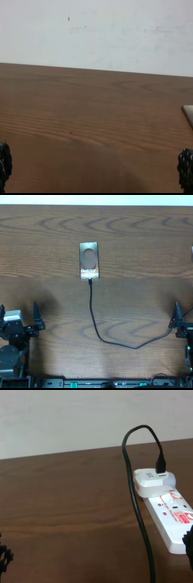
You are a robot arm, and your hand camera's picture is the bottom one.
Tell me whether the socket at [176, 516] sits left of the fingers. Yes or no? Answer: No.
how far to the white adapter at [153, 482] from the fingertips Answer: 10.4 in.
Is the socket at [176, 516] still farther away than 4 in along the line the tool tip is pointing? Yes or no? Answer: Yes.
